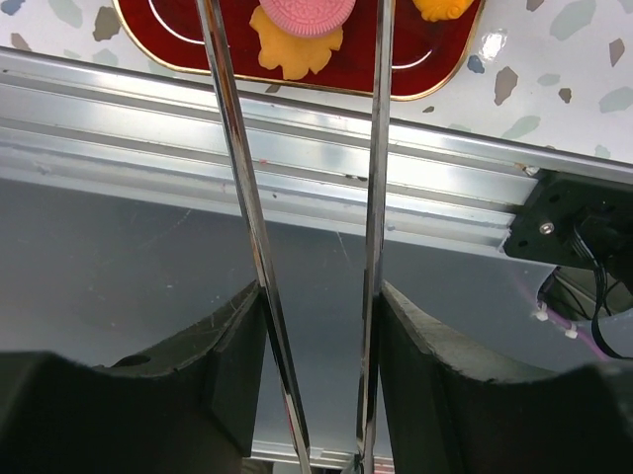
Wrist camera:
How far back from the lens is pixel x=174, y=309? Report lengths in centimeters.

Around 35.7 cm

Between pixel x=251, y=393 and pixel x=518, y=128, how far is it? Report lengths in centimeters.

Around 21.3 cm

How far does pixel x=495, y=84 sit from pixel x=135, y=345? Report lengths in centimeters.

Around 39.5 cm

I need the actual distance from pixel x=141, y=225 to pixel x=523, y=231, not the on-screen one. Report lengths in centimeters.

Around 27.8 cm

